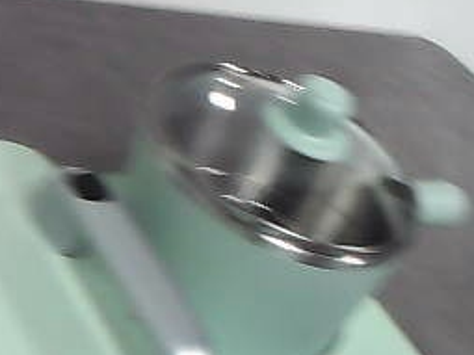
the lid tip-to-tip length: 0.16 meters
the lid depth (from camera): 0.46 meters
